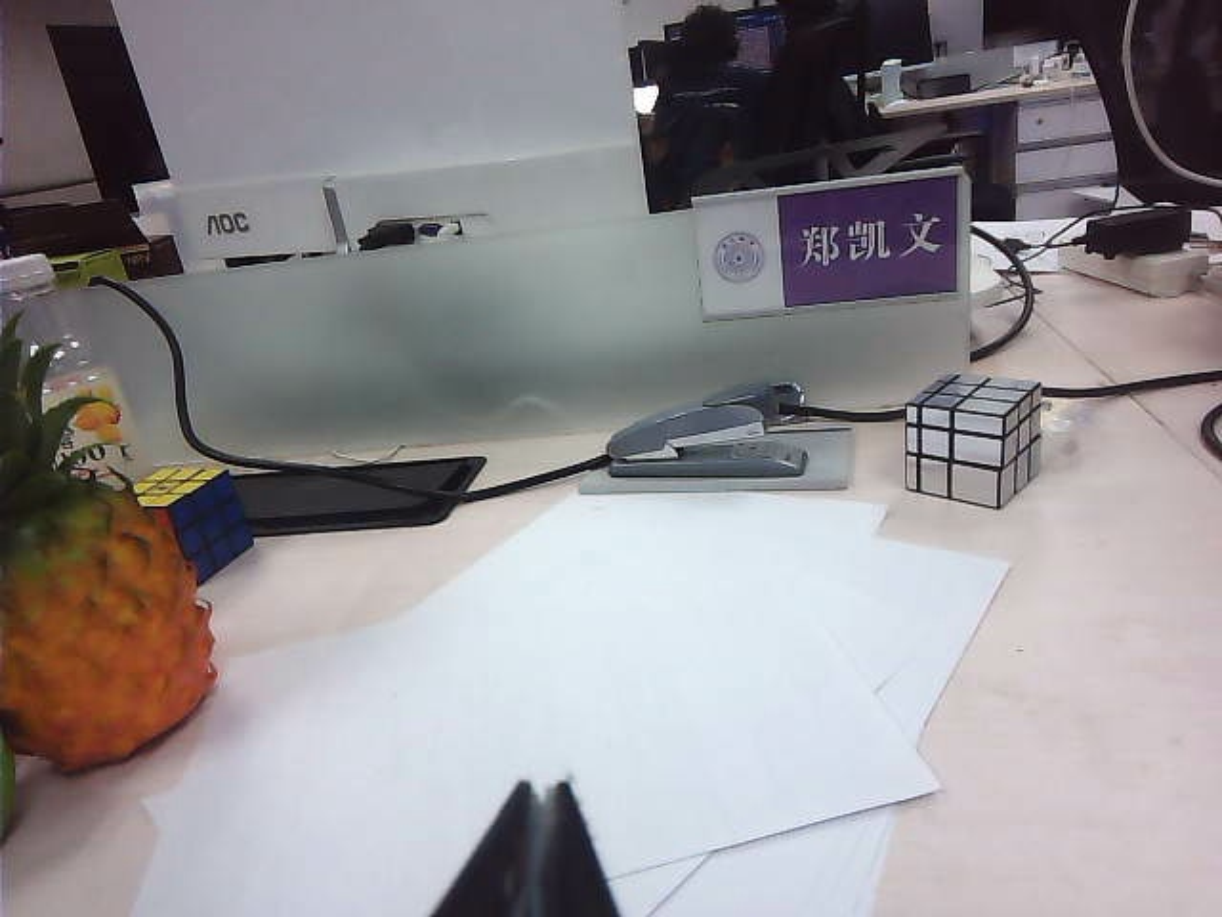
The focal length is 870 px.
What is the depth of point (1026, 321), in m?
0.779
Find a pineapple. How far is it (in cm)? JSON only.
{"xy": [104, 619], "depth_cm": 37.6}
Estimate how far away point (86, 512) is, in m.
0.378
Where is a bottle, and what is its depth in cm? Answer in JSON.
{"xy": [100, 447], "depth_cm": 66.4}
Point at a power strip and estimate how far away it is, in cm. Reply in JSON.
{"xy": [1173, 272], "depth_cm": 80.9}
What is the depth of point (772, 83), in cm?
145.5
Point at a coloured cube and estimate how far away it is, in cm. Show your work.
Pixel: (974, 425)
Edges: (907, 438), (1038, 442)
Span in the image = √((1038 − 907)² + (442 − 438)²) = 131 px
Real span ≈ 7.6 cm
Depth = focal length × real span ÷ span in the image = 870 × 7.6 ÷ 131 = 50.5 cm
